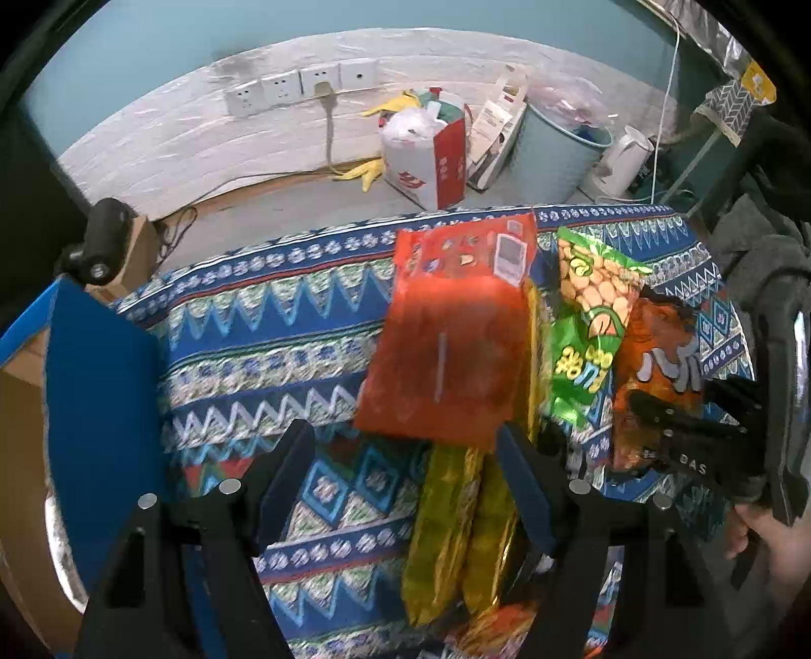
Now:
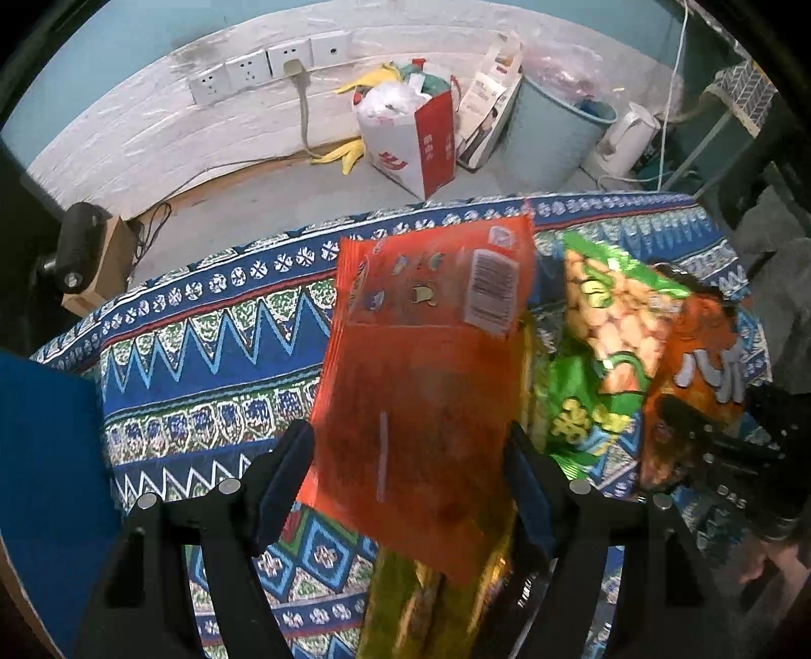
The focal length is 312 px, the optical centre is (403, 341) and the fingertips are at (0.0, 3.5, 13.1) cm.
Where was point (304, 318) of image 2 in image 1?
[368, 285]
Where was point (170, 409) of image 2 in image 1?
[246, 352]
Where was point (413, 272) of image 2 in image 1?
[458, 248]
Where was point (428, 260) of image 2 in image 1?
[467, 240]
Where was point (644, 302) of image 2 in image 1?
[617, 274]
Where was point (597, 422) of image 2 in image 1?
[588, 359]
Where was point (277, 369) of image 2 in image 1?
[345, 322]
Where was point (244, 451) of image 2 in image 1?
[314, 386]
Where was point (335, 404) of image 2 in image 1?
[400, 338]
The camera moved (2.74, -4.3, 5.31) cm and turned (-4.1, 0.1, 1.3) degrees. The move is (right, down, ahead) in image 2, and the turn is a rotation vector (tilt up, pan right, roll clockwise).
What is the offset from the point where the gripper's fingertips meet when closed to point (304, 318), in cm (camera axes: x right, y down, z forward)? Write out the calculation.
In image 1: (368, 285)
Lens distortion: small
With the camera's turn undone = (368, 285) rotated by (4.1, -0.1, -1.3) degrees = (365, 262)
Shift in x = 365 - 304 = 61 px
Pixels from centre = 365 - 403 = -38 px
Depth = (focal length * move right - pixels from centre * move ahead) / shift = (312 * 2.74 - (-38) * 5.31) / 61 = (854.88 - (-201.78)) / 61 = 1056.66 / 61 = 17.3 cm
Right of the camera: about -5.7 cm
Down from the camera: about -1.3 cm
From the fingertips = (right, down, depth) - fingertips = (-5.7, -1.3, 17.3) - (0.0, 3.5, 13.1) = (-5.7, -4.8, 4.2) cm
Is that point where the fingertips would close? no
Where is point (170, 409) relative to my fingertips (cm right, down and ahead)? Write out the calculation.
In image 1: (246, 352)
Lens distortion: too large to triangulate
Depth by eye: about 14.0 cm
Right of the camera: about -13.5 cm
Down from the camera: about 3.9 cm
From the fingertips = (right, down, depth) - fingertips = (-13.5, 3.9, 14.0) - (0.0, 3.5, 13.1) = (-13.5, 0.4, 0.9) cm
Is that point where the fingertips would close? no
